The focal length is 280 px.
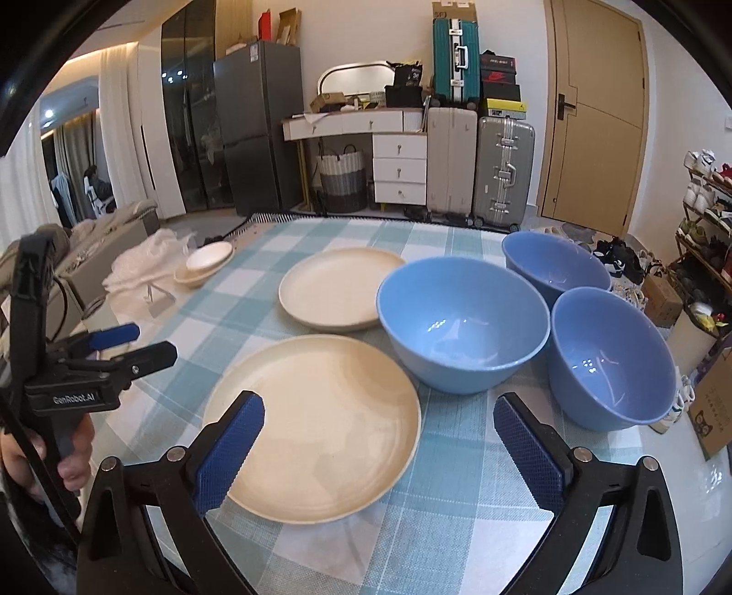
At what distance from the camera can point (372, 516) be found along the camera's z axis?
0.592ft

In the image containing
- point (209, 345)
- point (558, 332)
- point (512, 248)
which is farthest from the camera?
point (512, 248)

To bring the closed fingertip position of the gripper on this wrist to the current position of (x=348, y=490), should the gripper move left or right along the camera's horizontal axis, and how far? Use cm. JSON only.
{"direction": "left", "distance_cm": 2.5}

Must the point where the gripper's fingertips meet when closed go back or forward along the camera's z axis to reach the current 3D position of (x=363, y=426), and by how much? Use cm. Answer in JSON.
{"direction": "forward", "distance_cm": 10.9}

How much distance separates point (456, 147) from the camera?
4.573 ft

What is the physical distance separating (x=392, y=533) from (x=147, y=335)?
628mm

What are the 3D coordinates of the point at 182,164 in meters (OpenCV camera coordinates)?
(-1.892, -1.472, 1.902)

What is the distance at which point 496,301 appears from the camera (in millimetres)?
297

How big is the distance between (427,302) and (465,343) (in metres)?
0.064

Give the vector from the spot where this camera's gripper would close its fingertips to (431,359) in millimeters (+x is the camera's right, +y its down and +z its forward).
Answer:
(36, -7, 68)

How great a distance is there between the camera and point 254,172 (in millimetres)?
1777

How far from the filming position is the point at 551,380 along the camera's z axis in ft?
0.765

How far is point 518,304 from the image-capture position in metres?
0.273

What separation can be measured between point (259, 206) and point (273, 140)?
0.561 meters

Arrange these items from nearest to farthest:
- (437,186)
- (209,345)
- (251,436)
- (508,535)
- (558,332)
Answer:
(251,436)
(508,535)
(558,332)
(209,345)
(437,186)

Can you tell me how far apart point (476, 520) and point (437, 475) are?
0.054m

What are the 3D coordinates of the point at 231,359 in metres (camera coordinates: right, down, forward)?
(-0.184, 0.053, 0.313)

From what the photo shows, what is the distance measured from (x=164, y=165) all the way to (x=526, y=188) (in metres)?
3.210

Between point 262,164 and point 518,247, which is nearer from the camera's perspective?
point 518,247

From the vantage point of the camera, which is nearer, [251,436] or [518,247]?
[251,436]

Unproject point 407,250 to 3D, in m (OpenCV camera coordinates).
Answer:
(0.053, -0.124, 0.506)

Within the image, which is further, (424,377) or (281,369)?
(281,369)

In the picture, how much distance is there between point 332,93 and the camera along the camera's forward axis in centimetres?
142.8

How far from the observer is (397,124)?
1409 mm

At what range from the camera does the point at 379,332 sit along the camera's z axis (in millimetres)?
343

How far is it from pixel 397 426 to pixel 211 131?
8.588 feet

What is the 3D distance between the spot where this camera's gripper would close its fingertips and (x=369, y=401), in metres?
0.136
